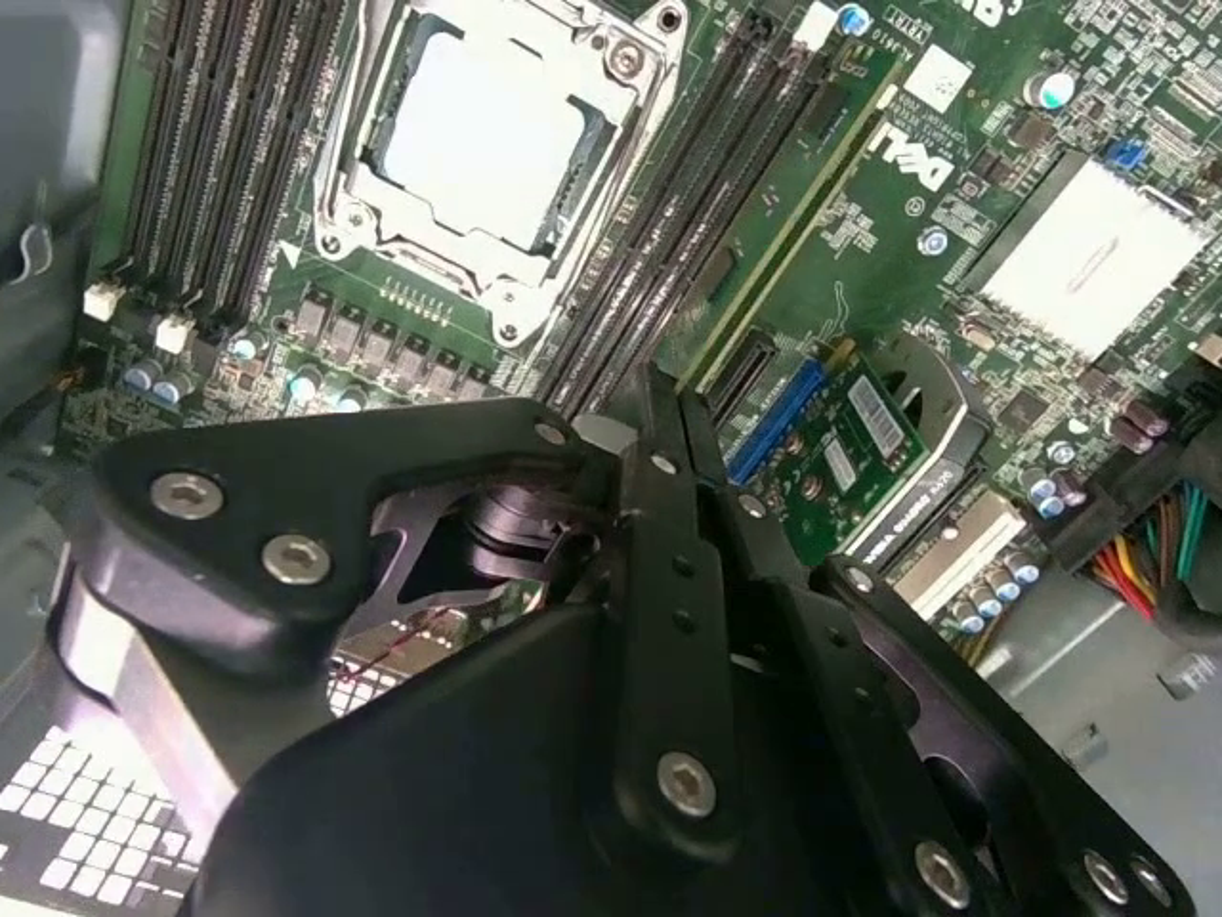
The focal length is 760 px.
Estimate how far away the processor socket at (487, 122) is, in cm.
19.0
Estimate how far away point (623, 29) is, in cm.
18.4
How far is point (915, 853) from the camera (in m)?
0.067
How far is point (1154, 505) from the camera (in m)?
0.230
